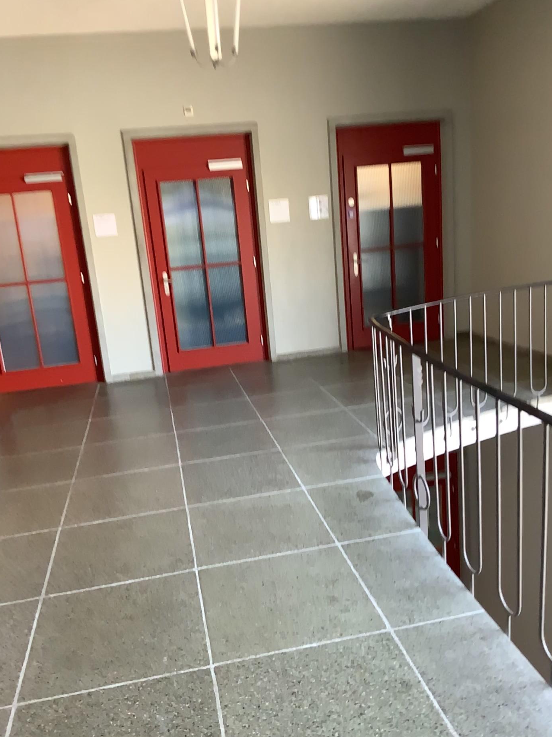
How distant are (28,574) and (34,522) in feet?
1.88

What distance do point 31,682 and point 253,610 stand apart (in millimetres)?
864

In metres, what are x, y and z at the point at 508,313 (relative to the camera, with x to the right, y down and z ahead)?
(1.77, -0.42, 4.85)

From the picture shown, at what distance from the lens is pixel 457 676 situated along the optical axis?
218 centimetres

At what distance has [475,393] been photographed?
8.23 ft

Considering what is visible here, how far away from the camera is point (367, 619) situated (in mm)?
2519

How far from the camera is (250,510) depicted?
3.54 m

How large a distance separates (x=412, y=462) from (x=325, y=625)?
98 centimetres

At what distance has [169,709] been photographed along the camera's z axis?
213 centimetres

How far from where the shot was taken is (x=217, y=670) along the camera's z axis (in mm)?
2290

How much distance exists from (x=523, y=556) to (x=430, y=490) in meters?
0.86

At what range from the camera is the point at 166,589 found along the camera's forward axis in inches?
111

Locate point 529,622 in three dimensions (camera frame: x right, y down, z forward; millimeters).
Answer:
(878, 880, 2225)

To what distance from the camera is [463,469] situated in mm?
2613

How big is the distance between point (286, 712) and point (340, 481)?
1853 mm

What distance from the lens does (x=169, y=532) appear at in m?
3.35

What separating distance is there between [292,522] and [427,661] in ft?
3.99

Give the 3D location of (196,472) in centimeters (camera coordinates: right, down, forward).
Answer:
(-52, 67, 413)
